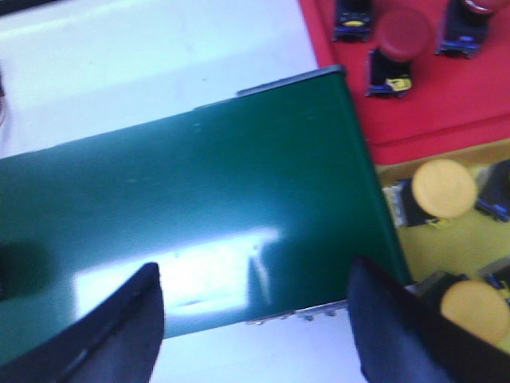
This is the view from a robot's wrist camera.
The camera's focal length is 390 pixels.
(1) how much distance between gripper fingers and the yellow button at (445, 191)
In centimeters, please. Just the number.
Solution: 17.6
(2) by how far is the red button at (402, 31) above or below the gripper axis in the wrist cam image
In centimeters, please.
Solution: up by 7.2
(3) Estimate the sideways and vertical offset of the red tray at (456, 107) from the gripper's line of sight. In centimeters, please.
Solution: right by 16.5, up by 1.4
(4) The red button at (402, 31), relative to the gripper: left side or right side?
Solution: right
(5) Along the tool's pointing axis, how far past the tip is the red tray in centimeters? Just the number.
Solution: 23.4
(6) How far past the fingertips, in the pointing direction, is the red button at (402, 31) in centimeters? Just the number.
Solution: 18.8
